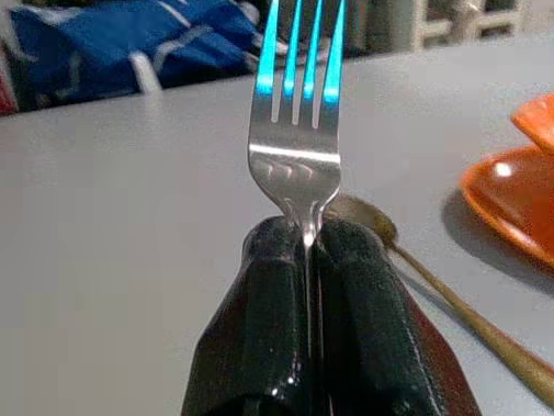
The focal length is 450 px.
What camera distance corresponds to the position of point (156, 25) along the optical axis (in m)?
0.668

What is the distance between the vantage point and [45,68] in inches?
26.25

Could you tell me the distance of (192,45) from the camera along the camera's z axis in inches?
27.81

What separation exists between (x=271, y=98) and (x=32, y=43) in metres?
0.673

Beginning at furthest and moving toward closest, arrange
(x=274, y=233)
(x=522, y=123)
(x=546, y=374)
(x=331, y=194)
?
(x=522, y=123) → (x=546, y=374) → (x=331, y=194) → (x=274, y=233)

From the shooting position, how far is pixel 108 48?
2.075 feet

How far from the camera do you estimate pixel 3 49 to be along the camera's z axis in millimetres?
642

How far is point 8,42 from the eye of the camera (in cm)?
66.0

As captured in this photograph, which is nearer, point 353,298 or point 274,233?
point 353,298

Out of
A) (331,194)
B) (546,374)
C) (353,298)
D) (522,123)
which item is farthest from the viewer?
(522,123)

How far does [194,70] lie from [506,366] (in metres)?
0.635

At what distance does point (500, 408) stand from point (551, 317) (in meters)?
0.069

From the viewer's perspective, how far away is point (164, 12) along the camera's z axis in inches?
26.77

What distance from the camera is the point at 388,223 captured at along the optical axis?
0.304 metres

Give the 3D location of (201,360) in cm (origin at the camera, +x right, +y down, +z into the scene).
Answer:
(-1.1, 2.2, 6.5)

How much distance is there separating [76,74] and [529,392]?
0.684 metres

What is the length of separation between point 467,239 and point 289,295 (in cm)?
25.8

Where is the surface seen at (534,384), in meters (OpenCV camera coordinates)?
(0.116, 0.079, 0.200)

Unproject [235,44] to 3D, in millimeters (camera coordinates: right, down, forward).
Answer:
(-73, -284, 767)

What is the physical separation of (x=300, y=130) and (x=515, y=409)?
6.25 inches

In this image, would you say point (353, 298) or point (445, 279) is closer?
point (353, 298)

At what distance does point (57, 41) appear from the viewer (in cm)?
63.5

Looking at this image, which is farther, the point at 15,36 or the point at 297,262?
the point at 15,36
